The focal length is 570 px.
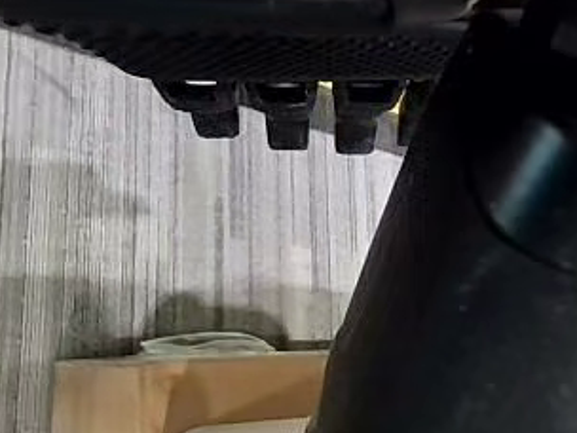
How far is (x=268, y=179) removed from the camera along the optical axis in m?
0.696

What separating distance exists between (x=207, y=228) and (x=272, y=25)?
0.580 m

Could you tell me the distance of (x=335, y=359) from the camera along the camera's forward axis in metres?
0.077

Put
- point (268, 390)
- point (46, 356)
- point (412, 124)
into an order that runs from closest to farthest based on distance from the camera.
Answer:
1. point (412, 124)
2. point (268, 390)
3. point (46, 356)

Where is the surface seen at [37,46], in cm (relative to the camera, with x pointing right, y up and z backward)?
(-24.2, 16.3, -56.8)

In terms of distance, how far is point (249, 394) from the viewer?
37.8 cm

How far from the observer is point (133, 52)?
8.2 cm

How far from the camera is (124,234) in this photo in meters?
0.587

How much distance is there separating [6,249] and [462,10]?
1.798ft

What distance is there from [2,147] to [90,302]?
164 mm

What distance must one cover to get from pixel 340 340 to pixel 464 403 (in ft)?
0.058

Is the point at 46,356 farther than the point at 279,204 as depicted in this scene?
No

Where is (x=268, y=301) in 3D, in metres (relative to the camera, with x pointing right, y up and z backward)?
(-0.023, -0.099, -0.671)

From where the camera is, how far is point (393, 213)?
0.222 feet

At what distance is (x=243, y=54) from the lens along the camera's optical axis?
8.1 centimetres

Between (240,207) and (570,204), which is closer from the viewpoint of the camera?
(570,204)

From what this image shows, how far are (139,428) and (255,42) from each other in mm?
364

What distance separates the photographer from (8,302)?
529 mm

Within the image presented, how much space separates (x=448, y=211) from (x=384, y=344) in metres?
0.018

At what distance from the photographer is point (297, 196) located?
72.2cm

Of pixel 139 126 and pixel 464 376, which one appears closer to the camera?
pixel 464 376

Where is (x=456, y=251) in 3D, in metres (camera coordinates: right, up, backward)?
(0.018, -0.004, -0.060)

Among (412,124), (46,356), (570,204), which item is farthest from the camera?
(46,356)
